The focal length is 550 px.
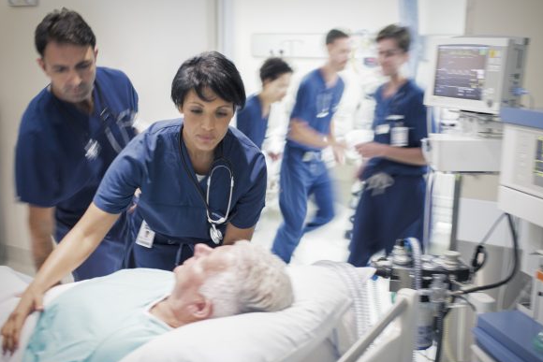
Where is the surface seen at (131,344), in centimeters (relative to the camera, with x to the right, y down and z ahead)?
(-30, 35, 119)

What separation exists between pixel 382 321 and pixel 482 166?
1.05 meters

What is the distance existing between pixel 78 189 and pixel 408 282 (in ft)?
3.62

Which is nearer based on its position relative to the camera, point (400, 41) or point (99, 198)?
point (99, 198)

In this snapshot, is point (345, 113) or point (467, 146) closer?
point (467, 146)

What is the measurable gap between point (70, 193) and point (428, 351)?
4.68ft

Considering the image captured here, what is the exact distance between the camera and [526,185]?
1.59m

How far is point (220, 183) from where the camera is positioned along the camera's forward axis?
1597 millimetres

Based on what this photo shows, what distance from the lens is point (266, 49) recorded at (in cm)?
276

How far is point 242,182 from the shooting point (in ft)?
5.27

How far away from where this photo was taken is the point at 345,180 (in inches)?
114

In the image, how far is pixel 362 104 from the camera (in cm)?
275

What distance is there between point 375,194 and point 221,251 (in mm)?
1391

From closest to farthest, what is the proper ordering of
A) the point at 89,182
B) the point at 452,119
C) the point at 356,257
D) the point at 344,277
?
the point at 344,277, the point at 89,182, the point at 452,119, the point at 356,257

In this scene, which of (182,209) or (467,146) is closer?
(182,209)

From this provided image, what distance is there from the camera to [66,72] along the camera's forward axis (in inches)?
66.9

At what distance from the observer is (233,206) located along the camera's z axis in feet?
5.36

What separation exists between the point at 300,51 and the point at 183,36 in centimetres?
76

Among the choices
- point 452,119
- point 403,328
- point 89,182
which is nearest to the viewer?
point 403,328

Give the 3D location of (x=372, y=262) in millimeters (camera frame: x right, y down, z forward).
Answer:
(315, 255, 1718)

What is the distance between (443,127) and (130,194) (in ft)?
4.14

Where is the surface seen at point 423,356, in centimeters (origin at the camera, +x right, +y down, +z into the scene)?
(56, 65, 202)

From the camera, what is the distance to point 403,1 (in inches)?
96.2
